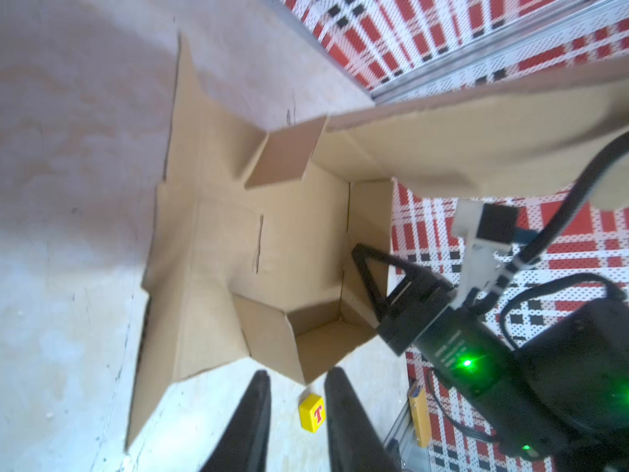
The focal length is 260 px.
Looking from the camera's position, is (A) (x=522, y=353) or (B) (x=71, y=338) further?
(A) (x=522, y=353)

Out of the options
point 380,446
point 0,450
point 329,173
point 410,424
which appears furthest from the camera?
point 410,424

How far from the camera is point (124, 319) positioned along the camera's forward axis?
0.195 meters

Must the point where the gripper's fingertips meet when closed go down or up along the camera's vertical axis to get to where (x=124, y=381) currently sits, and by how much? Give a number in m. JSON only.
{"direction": "down", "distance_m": 0.052}

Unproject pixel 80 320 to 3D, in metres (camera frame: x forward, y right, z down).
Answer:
(0.174, -0.162, 0.054)

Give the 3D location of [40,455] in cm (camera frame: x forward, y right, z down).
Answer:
(15.4, -16.8, 12.5)

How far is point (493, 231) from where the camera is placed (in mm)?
232

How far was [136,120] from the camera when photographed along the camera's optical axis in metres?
0.217

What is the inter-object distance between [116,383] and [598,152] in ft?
1.122

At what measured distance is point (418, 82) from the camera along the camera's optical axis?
2.271 ft

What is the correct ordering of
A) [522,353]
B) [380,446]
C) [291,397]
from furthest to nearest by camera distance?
[291,397], [522,353], [380,446]

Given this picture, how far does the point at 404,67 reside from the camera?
664mm

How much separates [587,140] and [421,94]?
0.638 metres

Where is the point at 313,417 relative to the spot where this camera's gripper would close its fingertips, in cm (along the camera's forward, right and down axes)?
(24.5, 0.5, 16.5)

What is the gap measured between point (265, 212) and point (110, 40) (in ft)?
0.616

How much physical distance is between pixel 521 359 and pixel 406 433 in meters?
0.534

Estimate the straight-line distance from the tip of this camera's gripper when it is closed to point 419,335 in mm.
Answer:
156

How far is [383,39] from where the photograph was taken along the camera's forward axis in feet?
1.875

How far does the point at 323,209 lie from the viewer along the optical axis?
26.8 cm

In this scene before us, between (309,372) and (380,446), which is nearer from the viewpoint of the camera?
(380,446)

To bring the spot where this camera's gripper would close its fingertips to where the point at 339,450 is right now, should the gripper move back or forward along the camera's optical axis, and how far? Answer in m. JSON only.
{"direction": "back", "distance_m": 0.022}

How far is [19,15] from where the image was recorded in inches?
6.46

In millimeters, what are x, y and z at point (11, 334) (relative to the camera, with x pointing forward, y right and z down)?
(148, -181, 55)

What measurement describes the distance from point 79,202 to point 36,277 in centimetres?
5.2

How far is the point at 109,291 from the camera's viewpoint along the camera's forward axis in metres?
0.189

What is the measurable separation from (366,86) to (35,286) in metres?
0.749

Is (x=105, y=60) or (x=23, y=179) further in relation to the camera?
(x=105, y=60)
